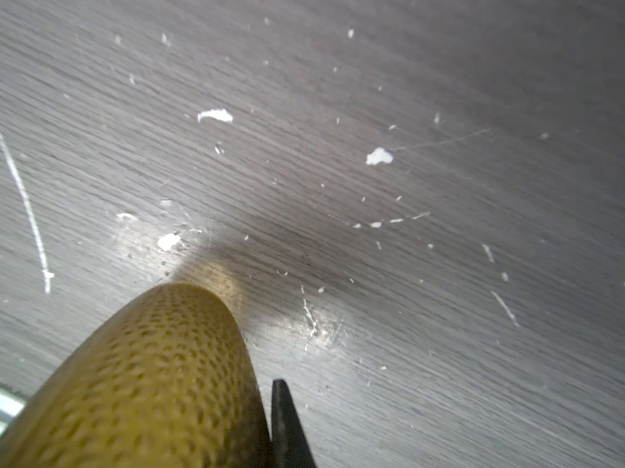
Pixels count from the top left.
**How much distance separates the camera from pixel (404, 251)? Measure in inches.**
5.4 inches

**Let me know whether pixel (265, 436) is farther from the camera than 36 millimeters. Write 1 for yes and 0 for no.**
1

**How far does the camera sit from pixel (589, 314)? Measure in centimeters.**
14.9 centimeters

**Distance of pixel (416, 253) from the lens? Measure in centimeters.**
13.7 centimeters

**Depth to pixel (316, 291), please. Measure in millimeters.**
136 millimeters

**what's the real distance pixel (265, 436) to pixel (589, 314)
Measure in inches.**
6.1 inches

